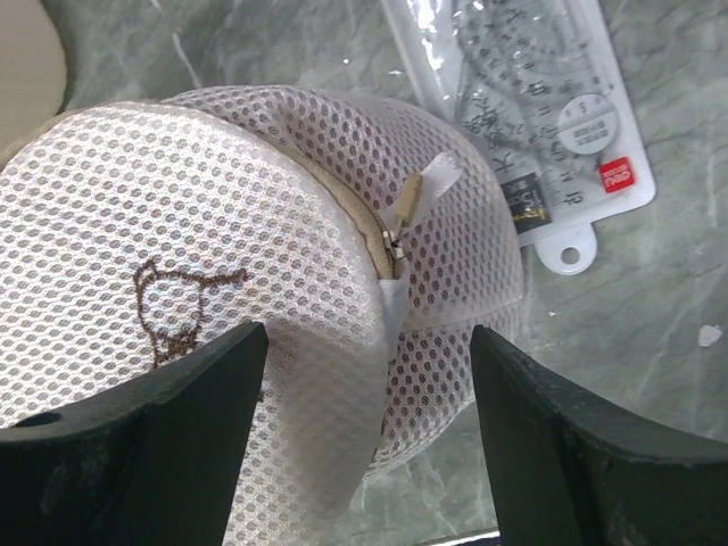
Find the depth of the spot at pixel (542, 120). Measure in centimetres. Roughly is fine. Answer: I'd say 21 centimetres.
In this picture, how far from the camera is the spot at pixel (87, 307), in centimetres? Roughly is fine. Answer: Roughly 16 centimetres from the viewpoint.
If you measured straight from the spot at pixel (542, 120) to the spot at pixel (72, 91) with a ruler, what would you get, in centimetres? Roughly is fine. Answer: Roughly 26 centimetres.
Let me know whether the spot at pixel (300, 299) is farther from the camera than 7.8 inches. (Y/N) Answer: N.
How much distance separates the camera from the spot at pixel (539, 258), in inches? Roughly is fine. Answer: Somewhere near 9 inches.
